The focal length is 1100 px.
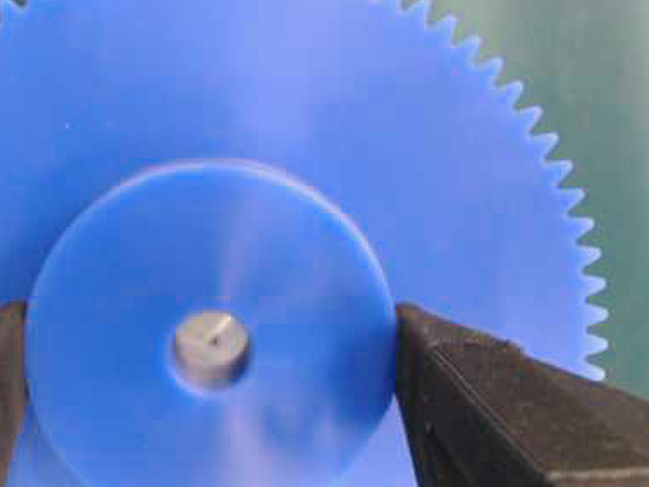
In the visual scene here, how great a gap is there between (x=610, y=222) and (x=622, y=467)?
0.487ft

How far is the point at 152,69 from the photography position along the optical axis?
0.530 feet

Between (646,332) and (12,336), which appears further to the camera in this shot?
(646,332)

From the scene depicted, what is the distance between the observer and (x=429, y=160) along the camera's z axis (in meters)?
0.166

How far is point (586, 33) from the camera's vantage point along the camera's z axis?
250 mm

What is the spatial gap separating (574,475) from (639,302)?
5.73 inches

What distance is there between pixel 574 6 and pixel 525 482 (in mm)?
173

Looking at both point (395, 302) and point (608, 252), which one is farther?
point (608, 252)

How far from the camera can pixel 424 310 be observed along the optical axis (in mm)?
168

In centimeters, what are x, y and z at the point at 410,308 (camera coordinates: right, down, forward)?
(1.3, 1.0, 16.3)

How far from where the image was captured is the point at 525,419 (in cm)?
11.4

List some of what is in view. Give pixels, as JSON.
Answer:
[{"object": "shaft", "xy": [212, 348]}]

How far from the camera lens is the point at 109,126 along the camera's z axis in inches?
6.37

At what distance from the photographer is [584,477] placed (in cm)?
9.9

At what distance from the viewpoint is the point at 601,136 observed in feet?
0.806

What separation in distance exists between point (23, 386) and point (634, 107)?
0.502 ft

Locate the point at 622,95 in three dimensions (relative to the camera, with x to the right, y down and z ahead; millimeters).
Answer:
(65, -32, 247)
